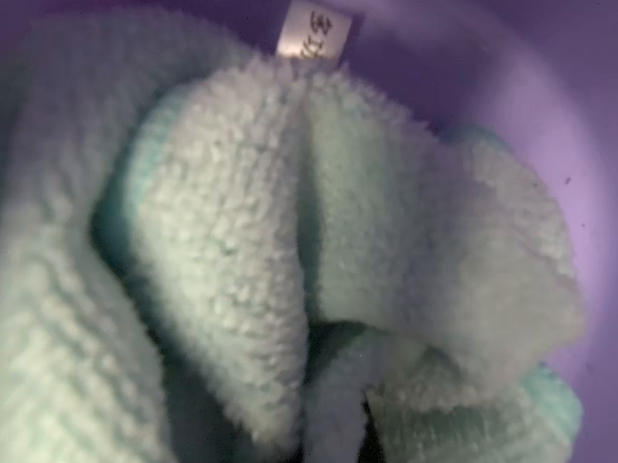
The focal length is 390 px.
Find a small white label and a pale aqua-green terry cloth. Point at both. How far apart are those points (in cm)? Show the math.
Small white label: pixel (317, 28), depth ≈ 9.0 cm
Pale aqua-green terry cloth: pixel (251, 260), depth ≈ 6.2 cm
Difference in the image plane ≈ 4.7 cm
Depth difference = 9.0 - 6.2 = 2.8 cm
Total distance = sqrt(difference in the image plane^2 + depth difference^2) = sqrt(4.7^2 + 2.8^2) = 5.5 cm
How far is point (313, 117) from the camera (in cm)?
6.9
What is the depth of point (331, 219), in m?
0.074
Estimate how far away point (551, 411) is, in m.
0.090
